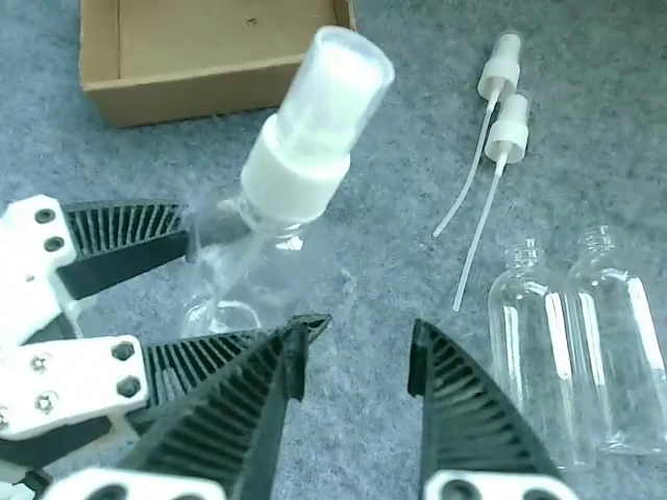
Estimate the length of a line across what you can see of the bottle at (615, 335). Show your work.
Real span ≈ 11.9 cm
Opposite edges: (589, 232), (645, 453)
Span in the image = sqrt((645 - 589)^2 + (453 - 232)^2) = 228 px
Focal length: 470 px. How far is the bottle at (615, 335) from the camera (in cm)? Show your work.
Distance from the camera = focal length * real span / span in the image = 470 * 11.9 / 228 = 24.5 cm
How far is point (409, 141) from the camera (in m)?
0.293
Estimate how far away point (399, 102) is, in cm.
30.1
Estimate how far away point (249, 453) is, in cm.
8.3
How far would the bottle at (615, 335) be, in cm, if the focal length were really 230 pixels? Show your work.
Distance from the camera = focal length * real span / span in the image = 230 * 11.9 / 228 = 12.0 cm
